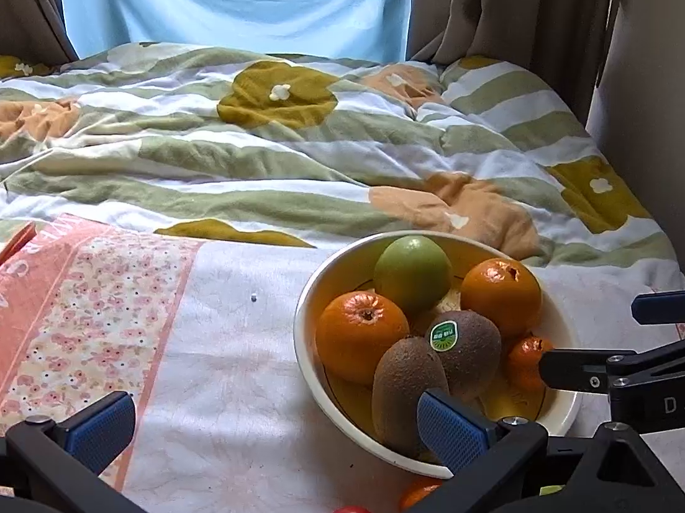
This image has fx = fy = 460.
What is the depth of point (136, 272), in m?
0.37
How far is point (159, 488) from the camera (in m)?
0.25
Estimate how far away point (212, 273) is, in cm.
37.3
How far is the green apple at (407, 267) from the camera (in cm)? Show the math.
Physical size ≈ 5.2 cm
Opposite edges: (384, 251), (444, 294)
Size in pixels = √((444 − 384)² + (294 − 251)²) = 74 px
Depth = focal length × physical size ÷ size in pixels = 460 × 5.2 ÷ 74 = 32.3 cm
